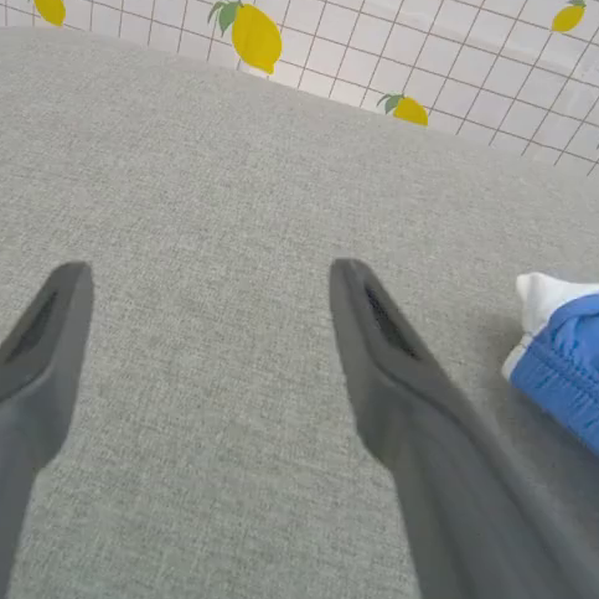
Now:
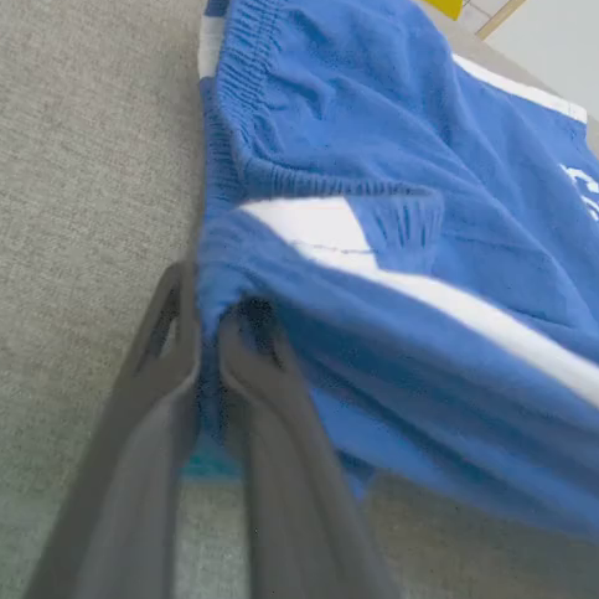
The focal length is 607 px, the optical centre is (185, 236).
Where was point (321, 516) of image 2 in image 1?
on the gripper
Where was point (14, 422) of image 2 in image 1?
out of view
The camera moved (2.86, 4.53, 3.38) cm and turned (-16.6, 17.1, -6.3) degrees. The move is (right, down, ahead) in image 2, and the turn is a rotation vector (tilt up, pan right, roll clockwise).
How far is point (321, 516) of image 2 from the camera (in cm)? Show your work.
Match in image 1: it moves with the camera, so can't triangulate
Depth by eye ≈ 6.1 cm
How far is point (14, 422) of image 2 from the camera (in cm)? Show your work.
Match in image 1: out of view, so can't triangulate
Depth by eye ≈ 13.3 cm
